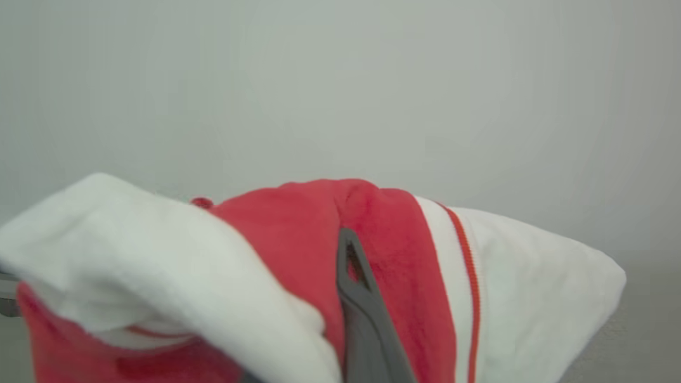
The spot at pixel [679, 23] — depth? about 51.8 centimetres
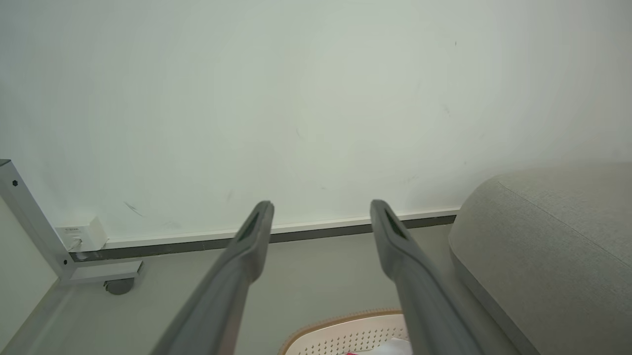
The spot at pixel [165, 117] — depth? about 56.7 centimetres
